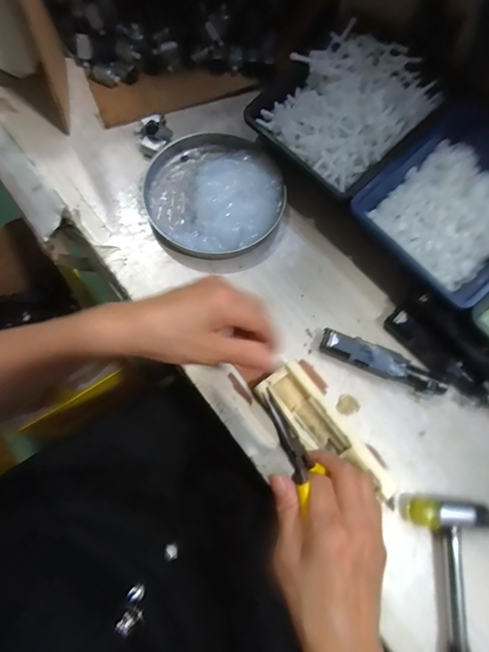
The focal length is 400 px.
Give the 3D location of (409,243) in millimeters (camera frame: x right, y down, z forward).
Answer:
(163, -82, 395)

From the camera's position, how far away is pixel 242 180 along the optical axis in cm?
40.9

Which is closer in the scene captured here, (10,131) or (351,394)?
(351,394)

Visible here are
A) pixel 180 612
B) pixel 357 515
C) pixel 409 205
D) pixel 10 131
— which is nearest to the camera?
pixel 357 515

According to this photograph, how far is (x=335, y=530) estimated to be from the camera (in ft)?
0.78

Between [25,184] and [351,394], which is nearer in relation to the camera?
[351,394]

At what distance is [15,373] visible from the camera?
275 millimetres

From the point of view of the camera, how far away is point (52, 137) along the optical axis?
447 mm

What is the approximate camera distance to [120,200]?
425 millimetres

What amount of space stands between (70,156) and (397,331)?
0.39m

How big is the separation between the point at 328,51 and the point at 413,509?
0.45 meters

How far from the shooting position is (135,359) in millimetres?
773

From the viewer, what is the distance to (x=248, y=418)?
36.3 centimetres

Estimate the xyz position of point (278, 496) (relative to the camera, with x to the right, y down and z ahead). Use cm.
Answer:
(2.3, 11.5, 26.9)

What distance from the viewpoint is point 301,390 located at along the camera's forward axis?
0.36 m

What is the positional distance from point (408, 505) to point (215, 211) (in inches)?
12.93

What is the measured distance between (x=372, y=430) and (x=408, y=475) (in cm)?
4.9

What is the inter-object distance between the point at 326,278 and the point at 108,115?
322 mm

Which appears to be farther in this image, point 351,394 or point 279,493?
point 351,394

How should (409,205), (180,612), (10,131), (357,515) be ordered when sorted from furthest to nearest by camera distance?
(10,131) → (409,205) → (180,612) → (357,515)

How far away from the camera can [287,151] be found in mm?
410

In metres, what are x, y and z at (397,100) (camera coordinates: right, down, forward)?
(0.152, -0.224, 0.397)

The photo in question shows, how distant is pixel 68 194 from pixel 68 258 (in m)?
0.07
